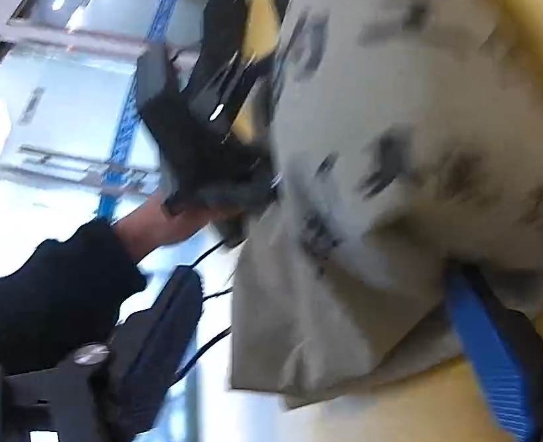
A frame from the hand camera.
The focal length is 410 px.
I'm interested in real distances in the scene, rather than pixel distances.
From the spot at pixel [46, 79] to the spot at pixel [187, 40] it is 1.12 m.
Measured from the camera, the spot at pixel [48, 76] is 2.34 m away.
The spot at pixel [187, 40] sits 2.85 m from the camera.
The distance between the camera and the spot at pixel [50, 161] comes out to 2.09 m.
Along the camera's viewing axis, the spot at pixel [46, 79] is 2.32 m out.
